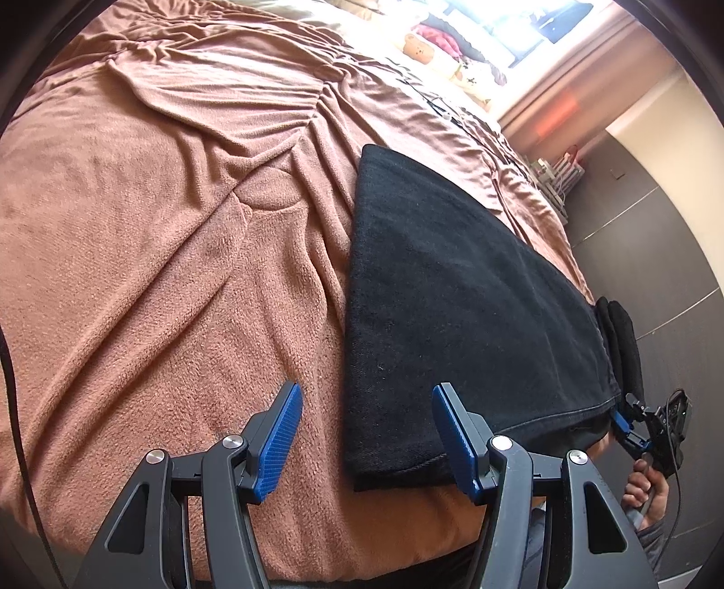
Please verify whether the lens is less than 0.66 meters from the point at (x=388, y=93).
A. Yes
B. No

A. Yes

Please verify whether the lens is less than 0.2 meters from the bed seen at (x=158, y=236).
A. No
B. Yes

B. Yes

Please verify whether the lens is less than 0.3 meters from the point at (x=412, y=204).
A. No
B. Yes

B. Yes

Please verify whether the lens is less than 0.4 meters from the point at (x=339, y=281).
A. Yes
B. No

A. Yes

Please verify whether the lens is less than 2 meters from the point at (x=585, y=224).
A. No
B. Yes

B. Yes

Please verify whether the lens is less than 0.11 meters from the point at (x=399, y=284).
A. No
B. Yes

A. No

